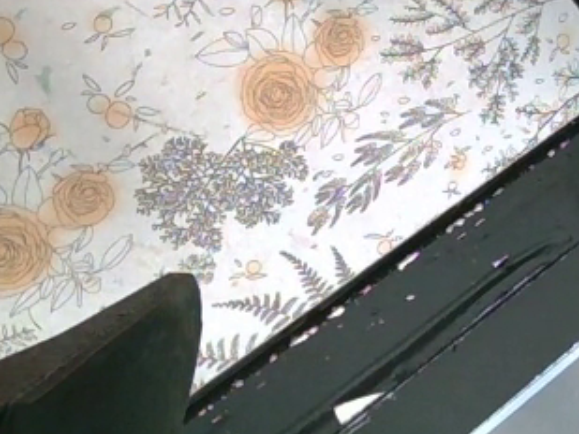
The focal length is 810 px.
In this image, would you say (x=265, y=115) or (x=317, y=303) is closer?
(x=265, y=115)

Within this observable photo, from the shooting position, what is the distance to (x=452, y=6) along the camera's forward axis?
429mm

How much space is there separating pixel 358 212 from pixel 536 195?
4.47 inches

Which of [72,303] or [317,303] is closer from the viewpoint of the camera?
[72,303]

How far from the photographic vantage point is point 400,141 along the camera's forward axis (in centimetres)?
43.7

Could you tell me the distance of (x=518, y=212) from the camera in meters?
0.466

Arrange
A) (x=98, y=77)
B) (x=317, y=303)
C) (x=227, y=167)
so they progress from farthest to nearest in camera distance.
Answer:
(x=317, y=303) → (x=227, y=167) → (x=98, y=77)

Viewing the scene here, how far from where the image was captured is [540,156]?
0.465 meters

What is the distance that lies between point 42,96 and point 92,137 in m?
0.028

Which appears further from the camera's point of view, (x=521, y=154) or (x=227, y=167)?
(x=521, y=154)

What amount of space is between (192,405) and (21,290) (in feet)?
0.339

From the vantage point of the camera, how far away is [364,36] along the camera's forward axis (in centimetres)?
41.9

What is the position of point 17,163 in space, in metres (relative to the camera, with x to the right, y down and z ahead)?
(-0.120, -0.025, 0.388)

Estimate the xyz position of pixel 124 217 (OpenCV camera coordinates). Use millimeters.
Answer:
(-77, 0, 406)

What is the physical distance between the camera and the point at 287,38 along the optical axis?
409 millimetres

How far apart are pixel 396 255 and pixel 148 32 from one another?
0.585 feet

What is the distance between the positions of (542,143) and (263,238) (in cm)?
17.8

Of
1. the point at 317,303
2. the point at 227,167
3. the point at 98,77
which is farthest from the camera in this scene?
the point at 317,303

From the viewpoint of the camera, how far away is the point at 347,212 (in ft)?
1.435

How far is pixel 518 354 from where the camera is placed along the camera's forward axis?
48.3 centimetres

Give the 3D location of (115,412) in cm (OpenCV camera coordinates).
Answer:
(-2.2, 2.6, 11.3)

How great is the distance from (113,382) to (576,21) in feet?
1.357

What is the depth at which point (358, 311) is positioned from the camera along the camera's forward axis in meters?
0.451
